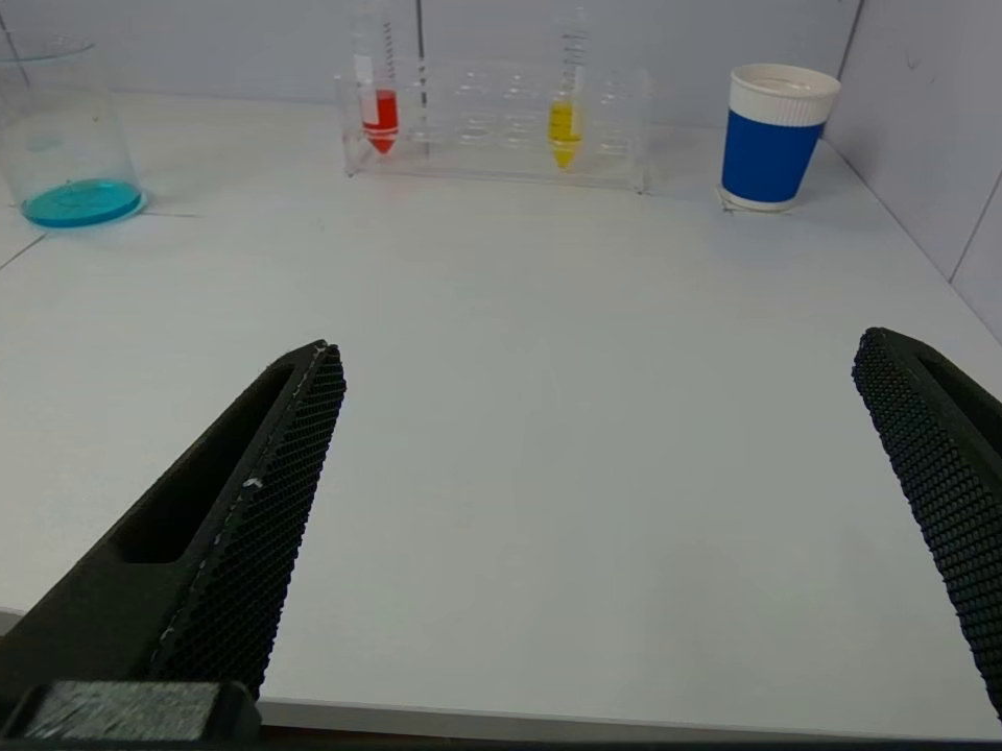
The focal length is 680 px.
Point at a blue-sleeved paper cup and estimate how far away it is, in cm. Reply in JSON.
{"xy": [780, 102], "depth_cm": 45.9}
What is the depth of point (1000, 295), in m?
0.39
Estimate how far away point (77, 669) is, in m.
0.06
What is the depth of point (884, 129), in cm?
54.8
